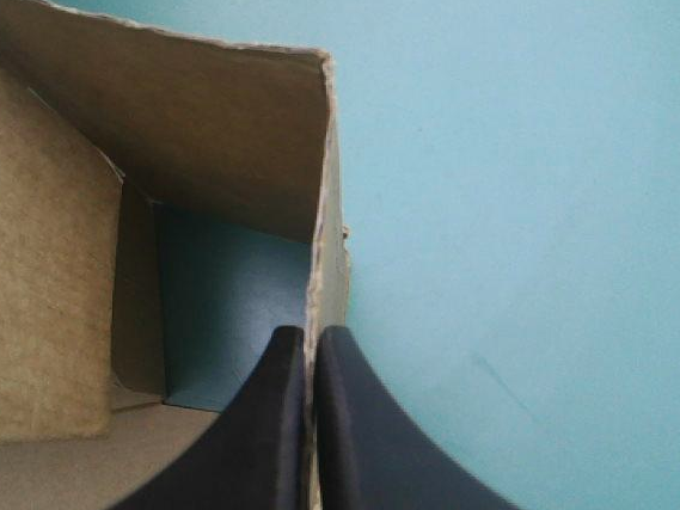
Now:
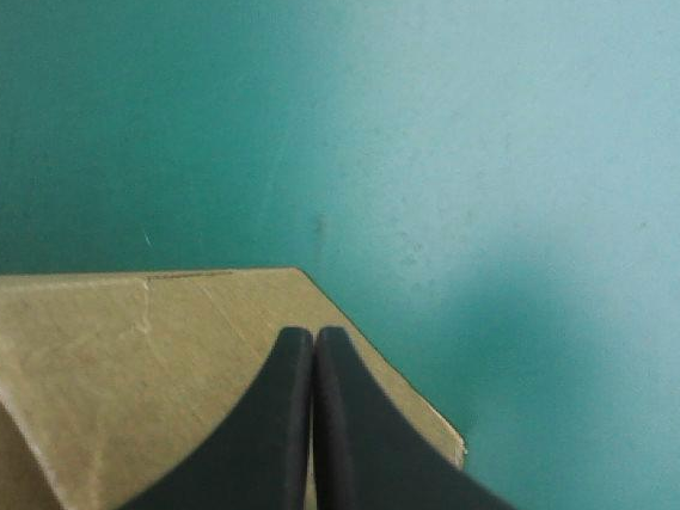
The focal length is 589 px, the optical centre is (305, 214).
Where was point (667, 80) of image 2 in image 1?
[427, 18]
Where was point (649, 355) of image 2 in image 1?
[444, 205]
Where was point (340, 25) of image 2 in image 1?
out of view
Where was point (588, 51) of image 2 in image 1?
[373, 3]
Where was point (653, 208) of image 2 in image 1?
[431, 103]
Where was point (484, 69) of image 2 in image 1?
[300, 18]
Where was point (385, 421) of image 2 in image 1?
on the gripper
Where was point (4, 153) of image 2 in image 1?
out of view
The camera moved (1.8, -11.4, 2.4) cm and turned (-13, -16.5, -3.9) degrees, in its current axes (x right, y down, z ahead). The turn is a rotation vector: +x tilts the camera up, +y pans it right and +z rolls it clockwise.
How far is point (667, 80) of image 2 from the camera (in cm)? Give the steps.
In image 1: (427, 18)
Lens distortion: small
Without the rotation = (427, 18) rotated by (13, 16.5, 3.9) degrees = (672, -165)
Shift in y = -165 - 80 = -245 px
Pixels from centre = -165 - 214 = -379 px
Depth = (focal length * move down - pixels from centre * move ahead) / shift = (589 * (-11.4) - (-379) * 2.4) / (-245) = (-6714.6 - (-909.6)) / (-245) = -5805 / (-245) = 23.7 cm
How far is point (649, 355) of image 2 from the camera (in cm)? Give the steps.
In image 1: (444, 205)
Lens distortion: small
Without the rotation = (444, 205) rotated by (13, 16.5, 3.9) degrees = (656, 75)
Shift in y = 75 - 355 = -280 px
Pixels from centre = 75 - 214 = -139 px
Depth = (focal length * move down - pixels from centre * move ahead) / shift = (589 * (-11.4) - (-139) * 2.4) / (-280) = (-6714.6 - (-333.6)) / (-280) = -6381 / (-280) = 22.8 cm
